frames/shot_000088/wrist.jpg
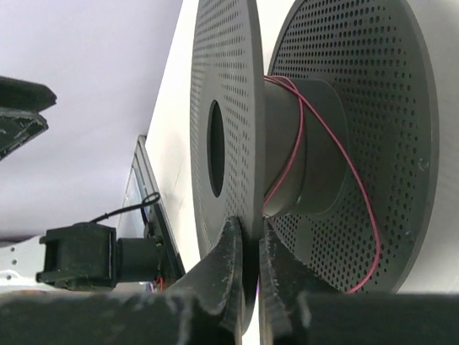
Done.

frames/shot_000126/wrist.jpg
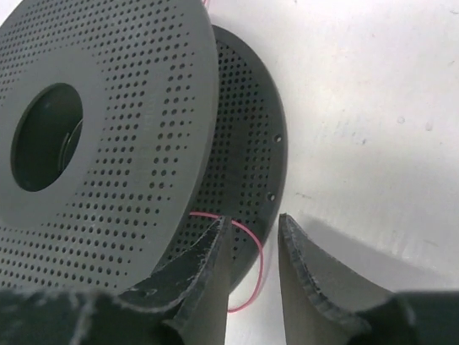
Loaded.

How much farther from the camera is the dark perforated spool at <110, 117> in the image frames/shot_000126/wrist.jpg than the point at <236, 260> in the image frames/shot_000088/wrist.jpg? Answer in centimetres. 5.9
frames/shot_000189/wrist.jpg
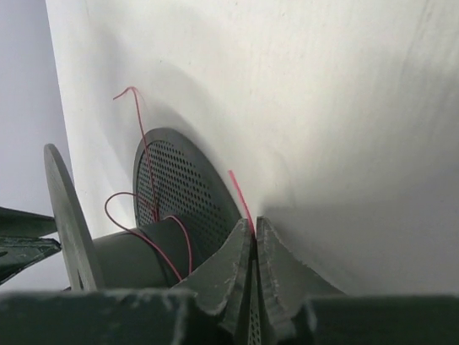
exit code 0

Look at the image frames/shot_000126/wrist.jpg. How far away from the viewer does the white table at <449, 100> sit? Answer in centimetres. 14.9
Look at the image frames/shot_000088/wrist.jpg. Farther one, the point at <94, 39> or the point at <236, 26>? point at <94, 39>
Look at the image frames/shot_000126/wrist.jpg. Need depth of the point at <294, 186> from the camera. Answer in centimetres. 17.7
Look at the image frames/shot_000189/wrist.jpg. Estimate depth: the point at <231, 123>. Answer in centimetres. 16.3
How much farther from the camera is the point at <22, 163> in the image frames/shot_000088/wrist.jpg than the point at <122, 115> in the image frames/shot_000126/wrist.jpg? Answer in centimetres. 56.8
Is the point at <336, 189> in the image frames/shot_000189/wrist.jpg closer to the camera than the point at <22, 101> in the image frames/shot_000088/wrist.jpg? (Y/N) Y
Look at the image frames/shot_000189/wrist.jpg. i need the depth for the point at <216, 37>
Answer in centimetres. 15.8
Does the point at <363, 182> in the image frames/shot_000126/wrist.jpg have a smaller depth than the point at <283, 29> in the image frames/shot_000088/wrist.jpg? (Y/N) Y
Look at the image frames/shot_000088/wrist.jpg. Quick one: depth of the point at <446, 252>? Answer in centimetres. 16.2
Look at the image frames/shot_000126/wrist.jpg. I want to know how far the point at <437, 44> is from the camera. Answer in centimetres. 15.8
